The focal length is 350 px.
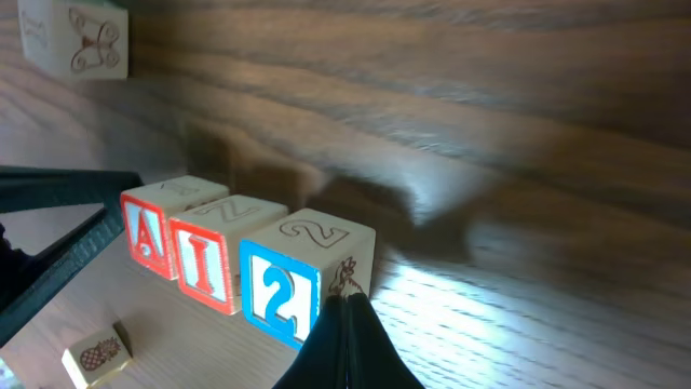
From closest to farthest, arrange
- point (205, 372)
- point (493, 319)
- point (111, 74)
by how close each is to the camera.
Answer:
1. point (493, 319)
2. point (111, 74)
3. point (205, 372)

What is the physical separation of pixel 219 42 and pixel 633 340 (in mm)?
149

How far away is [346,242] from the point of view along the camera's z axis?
100mm

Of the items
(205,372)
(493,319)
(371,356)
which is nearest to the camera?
(371,356)

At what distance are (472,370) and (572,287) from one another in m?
0.040

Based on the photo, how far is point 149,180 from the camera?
178 mm

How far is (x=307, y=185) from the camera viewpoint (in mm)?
120

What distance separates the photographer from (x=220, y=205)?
12.8 cm

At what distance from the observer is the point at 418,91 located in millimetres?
91

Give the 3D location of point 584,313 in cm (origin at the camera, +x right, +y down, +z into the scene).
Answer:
(5.8, 2.9, 8.3)

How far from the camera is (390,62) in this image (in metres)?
0.093

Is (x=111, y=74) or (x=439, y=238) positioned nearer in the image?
(x=439, y=238)

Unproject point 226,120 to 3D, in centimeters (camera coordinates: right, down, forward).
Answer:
(-4.5, -2.8, 13.5)

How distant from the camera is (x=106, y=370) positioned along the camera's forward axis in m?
0.243

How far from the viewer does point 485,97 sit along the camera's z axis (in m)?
0.083

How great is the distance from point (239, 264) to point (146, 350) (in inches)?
7.33

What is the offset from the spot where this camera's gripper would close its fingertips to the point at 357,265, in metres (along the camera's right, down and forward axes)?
(0.005, -0.014, 0.008)

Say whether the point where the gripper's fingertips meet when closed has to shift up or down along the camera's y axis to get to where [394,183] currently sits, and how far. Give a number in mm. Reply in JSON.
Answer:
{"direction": "up", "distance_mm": 38}

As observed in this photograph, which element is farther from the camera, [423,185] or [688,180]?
[423,185]

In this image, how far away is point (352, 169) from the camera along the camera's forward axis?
0.108 meters

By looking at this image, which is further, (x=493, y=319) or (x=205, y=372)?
(x=205, y=372)

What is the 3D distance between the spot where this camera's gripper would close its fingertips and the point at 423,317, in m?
0.029

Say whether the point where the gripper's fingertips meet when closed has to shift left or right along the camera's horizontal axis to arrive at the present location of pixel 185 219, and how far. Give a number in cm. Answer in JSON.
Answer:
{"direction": "left", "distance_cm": 5.2}

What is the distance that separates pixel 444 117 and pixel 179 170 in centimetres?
12.4

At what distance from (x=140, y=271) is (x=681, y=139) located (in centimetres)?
24.5

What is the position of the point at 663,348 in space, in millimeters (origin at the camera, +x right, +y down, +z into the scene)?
(70, 34, 76)

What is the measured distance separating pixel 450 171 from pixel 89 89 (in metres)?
0.200
